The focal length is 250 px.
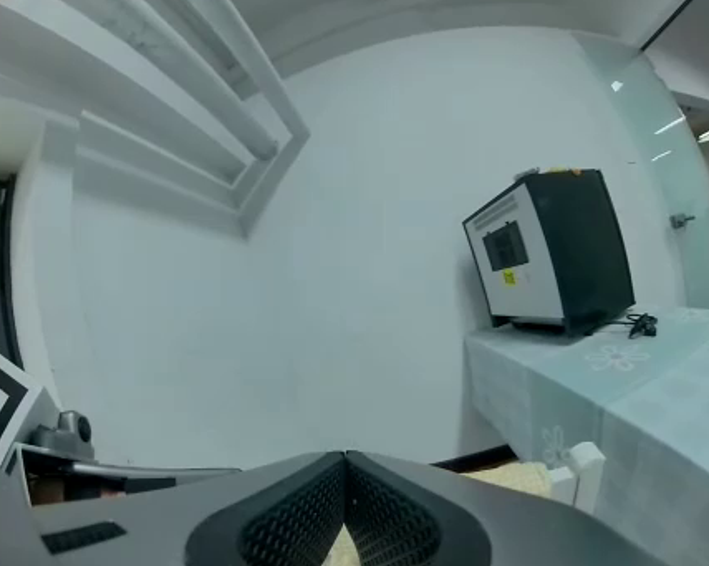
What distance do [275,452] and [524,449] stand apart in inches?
38.43

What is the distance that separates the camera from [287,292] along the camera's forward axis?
4.304ft

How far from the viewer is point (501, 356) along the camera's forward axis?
727 millimetres

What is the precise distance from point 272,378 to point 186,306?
0.553 meters

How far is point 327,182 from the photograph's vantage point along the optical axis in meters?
1.311

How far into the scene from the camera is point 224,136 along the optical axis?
4.117 feet

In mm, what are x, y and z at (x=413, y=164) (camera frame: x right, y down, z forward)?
(294, -605, 1234)

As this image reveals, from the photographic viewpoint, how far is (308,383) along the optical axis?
1.257 m

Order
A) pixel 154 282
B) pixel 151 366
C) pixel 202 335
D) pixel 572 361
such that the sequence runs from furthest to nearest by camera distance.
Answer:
pixel 202 335 → pixel 154 282 → pixel 151 366 → pixel 572 361

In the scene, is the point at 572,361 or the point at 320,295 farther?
the point at 320,295

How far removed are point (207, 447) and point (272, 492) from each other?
0.844 metres

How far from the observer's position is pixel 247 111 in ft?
3.479

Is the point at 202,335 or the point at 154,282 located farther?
the point at 202,335

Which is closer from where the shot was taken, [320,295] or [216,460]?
[216,460]

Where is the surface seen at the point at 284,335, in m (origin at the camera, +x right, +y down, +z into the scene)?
(-0.383, 0.276, 1.299)

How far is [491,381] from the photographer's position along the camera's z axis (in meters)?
0.839

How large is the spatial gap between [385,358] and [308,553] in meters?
1.185

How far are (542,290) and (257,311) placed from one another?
123.2 centimetres

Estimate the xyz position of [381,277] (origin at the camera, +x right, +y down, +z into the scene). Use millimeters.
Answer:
(133, -30, 1226)

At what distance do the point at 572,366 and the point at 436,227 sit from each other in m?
0.867

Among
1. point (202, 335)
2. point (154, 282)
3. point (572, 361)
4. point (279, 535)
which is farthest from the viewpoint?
point (202, 335)

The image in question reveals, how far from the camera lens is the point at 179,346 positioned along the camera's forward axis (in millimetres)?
707

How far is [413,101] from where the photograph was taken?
4.116 ft
